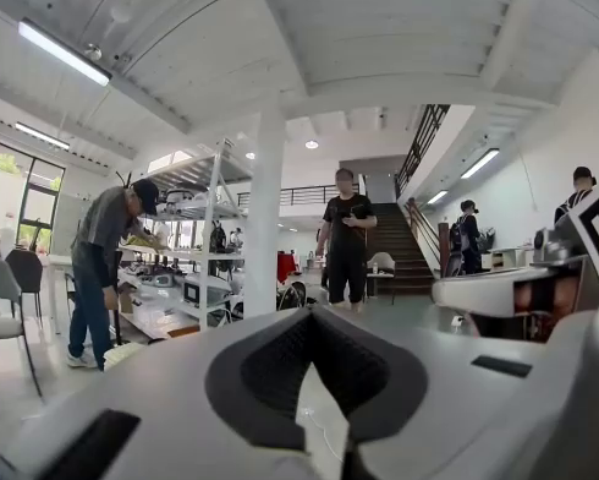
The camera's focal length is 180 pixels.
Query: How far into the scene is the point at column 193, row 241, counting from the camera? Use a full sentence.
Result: The depth of the point at column 193, row 241 is 5.66 meters.
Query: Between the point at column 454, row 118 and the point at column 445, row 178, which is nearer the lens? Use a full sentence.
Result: The nearer to the camera, of the point at column 445, row 178 and the point at column 454, row 118, is the point at column 454, row 118.
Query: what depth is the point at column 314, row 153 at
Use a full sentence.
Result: From the lens, the point at column 314, row 153 is about 7.00 meters away.
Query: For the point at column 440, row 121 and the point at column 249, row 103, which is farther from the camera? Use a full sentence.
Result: Checking the point at column 440, row 121 against the point at column 249, row 103, the farther from the camera turns out to be the point at column 440, row 121.
